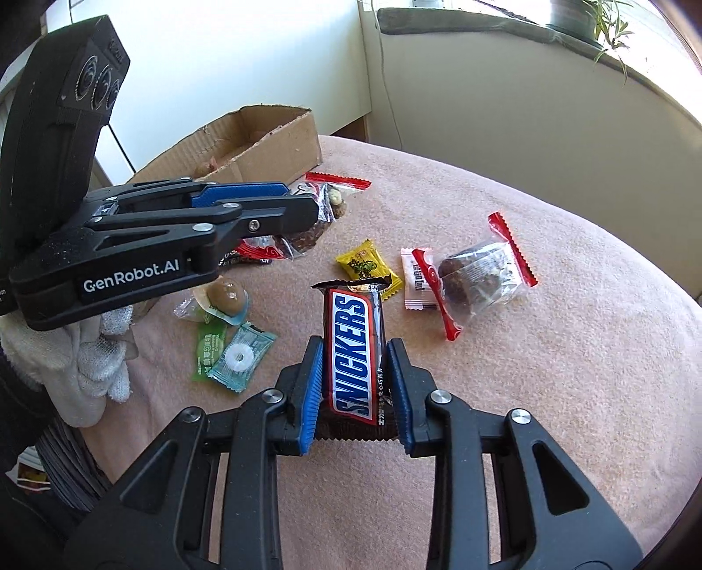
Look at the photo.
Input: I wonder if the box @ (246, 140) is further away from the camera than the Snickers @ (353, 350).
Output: Yes
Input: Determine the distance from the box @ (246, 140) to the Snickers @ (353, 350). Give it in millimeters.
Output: 363 mm
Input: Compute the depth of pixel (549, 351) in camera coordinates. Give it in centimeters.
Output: 13.0 cm
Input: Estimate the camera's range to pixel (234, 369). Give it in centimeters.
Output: 14.5 cm
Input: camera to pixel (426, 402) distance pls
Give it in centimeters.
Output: 7.6 cm
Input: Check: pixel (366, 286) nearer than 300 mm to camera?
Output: Yes
